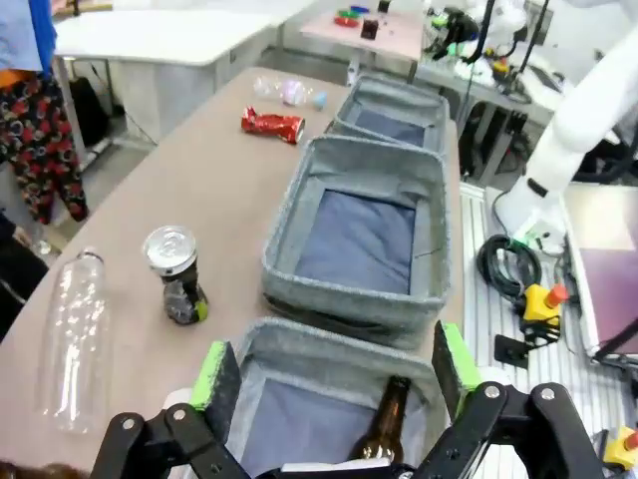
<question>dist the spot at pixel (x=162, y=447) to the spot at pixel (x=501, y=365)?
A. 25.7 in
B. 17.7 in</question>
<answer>A</answer>
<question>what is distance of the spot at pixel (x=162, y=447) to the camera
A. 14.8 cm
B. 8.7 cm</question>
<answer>B</answer>
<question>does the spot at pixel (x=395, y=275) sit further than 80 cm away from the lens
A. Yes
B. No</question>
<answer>B</answer>
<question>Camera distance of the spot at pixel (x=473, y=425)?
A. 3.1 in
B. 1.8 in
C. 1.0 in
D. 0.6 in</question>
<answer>A</answer>
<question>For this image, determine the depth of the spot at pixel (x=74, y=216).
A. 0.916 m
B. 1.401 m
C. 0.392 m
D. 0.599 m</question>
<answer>B</answer>
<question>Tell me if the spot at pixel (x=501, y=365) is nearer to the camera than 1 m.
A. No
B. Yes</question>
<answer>B</answer>
